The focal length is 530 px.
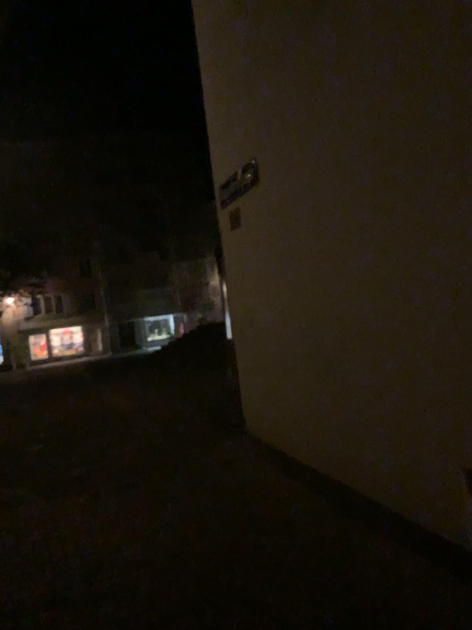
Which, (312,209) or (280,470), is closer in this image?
(312,209)

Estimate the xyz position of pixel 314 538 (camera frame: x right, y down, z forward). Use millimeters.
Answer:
(473, 1366, 3143)

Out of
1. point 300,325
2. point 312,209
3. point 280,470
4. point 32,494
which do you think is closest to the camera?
point 312,209

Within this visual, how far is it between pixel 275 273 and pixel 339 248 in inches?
37.1

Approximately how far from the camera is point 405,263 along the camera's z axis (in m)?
2.70

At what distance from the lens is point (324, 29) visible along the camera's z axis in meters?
3.10

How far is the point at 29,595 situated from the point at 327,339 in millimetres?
2318

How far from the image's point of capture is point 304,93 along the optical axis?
337 cm

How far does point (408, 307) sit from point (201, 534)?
196 centimetres

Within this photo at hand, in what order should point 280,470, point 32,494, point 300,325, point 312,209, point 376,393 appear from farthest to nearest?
point 32,494 → point 280,470 → point 300,325 → point 312,209 → point 376,393

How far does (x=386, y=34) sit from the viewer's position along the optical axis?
2.62 meters

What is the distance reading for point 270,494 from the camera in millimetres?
3891

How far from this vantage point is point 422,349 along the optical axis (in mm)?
2654

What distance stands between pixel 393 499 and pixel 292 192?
2.07m

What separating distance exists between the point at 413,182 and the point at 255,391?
270 cm

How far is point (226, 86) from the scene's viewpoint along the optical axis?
462cm

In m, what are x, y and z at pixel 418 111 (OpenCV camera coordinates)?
(0.85, -0.92, 2.47)

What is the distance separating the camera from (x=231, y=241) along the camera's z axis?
4.88 meters

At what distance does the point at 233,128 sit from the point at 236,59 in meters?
0.54

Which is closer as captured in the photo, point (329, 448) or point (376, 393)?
point (376, 393)

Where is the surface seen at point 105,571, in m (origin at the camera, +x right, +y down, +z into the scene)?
(-0.77, 1.56, 3.16)

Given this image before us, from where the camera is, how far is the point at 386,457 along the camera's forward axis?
3.04 metres

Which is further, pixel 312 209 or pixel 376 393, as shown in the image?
pixel 312 209
